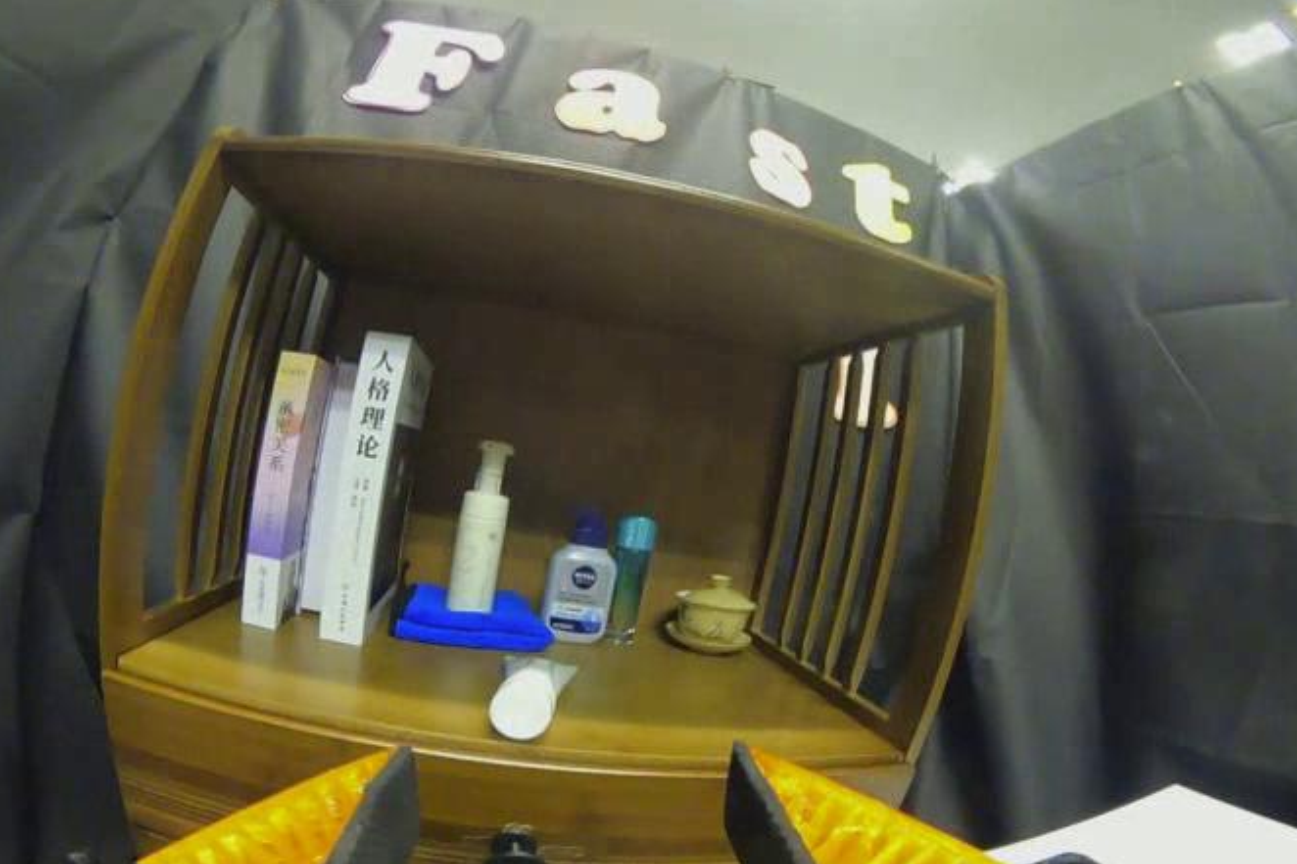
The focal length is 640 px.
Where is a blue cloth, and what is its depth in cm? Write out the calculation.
Location: (502, 629)
Edges: (404, 611), (546, 626)
Apparent size = sqrt((546 - 404)^2 + (626 - 611)^2) = 143 px
Physical size ≈ 12.3 cm
Depth = focal length * physical size / apparent size = 640 * 12.3 / 143 = 55.0 cm
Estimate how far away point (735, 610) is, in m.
0.622
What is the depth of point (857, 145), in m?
1.570
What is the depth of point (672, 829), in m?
0.349
